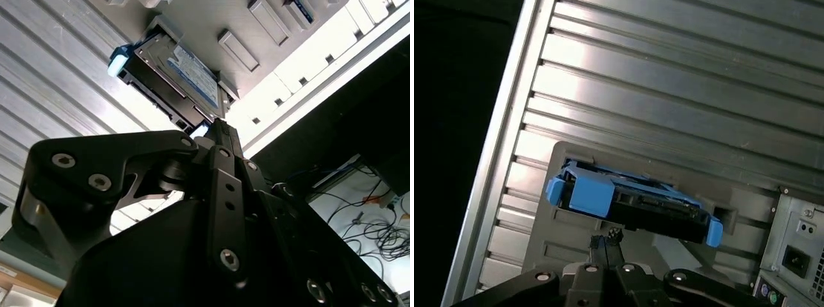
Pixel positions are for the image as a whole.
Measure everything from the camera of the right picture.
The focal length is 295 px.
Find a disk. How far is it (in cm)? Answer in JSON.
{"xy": [634, 202], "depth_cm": 19.5}
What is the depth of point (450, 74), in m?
1.104
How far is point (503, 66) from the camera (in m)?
1.111
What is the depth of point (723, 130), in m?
0.350
